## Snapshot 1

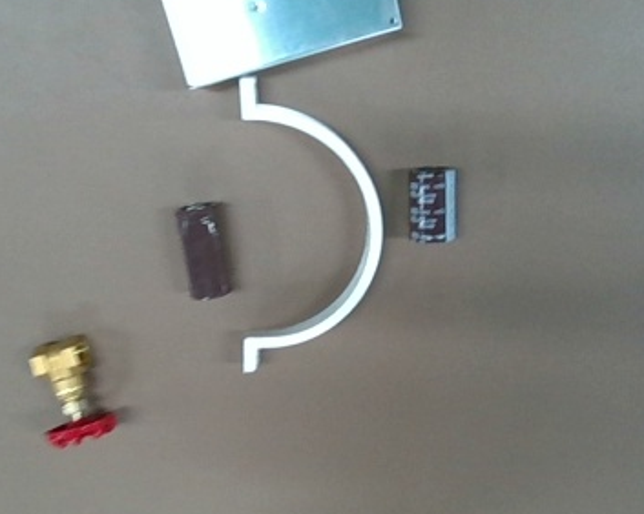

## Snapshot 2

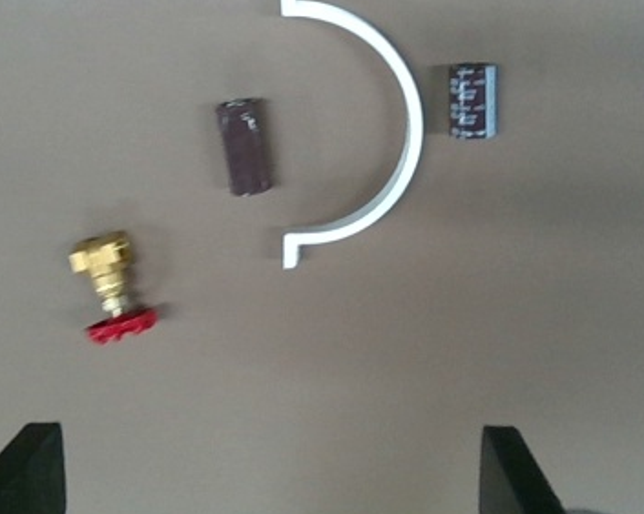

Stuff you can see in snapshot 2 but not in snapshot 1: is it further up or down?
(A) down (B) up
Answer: (A) down
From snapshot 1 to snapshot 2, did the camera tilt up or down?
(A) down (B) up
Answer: (A) down
